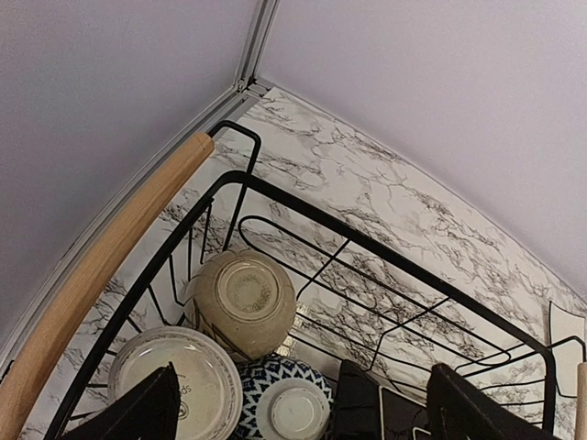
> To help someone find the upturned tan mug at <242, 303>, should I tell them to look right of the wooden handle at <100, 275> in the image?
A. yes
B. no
A.
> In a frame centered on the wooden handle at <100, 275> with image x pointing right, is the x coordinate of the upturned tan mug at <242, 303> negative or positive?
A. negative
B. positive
B.
